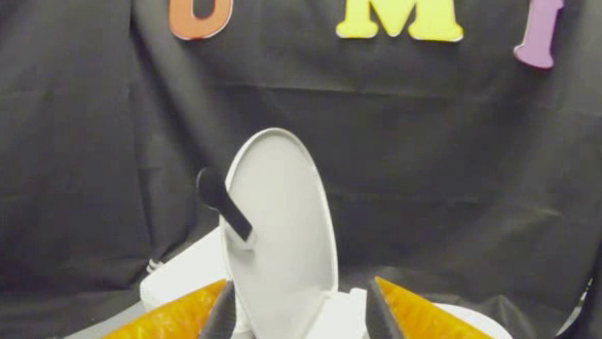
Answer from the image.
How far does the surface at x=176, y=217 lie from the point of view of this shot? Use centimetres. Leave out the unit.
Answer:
135.8
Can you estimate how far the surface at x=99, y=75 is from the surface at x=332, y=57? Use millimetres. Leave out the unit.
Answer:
848
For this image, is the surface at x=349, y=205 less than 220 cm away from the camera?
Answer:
yes
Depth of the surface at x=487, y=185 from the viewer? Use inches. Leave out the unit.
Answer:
39.0
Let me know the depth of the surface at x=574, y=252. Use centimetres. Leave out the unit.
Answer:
83.5
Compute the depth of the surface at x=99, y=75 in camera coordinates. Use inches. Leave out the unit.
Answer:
39.6
